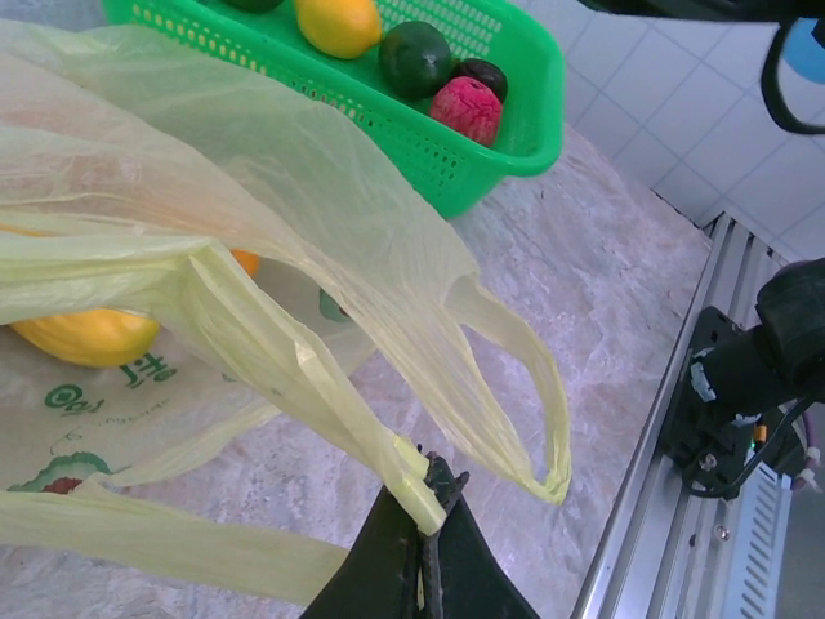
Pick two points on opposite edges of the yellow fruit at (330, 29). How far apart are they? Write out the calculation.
Real size ≈ 7.7 cm
Edges: (299, 29), (380, 29)
Apparent size = 380 - 299 = 81 px
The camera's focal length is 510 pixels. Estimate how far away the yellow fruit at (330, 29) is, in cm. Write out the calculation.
Distance from the camera = focal length · real size / apparent size = 510 · 7.7 / 81 = 48.5 cm
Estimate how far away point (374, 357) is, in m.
0.33
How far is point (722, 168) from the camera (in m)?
0.62
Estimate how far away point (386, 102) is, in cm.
32.2
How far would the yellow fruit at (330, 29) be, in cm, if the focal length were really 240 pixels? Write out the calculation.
Distance from the camera = focal length · real size / apparent size = 240 · 7.7 / 81 = 22.8 cm
